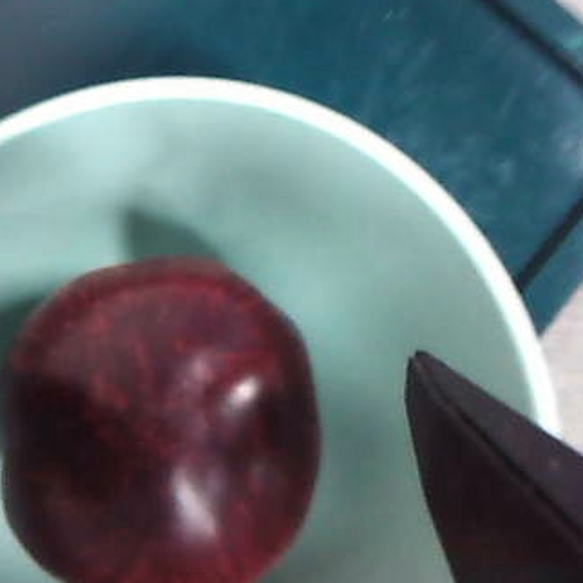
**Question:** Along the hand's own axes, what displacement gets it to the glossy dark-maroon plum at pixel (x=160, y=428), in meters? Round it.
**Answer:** Left: 0.01 m, down: 0.01 m, forward: 0.00 m.

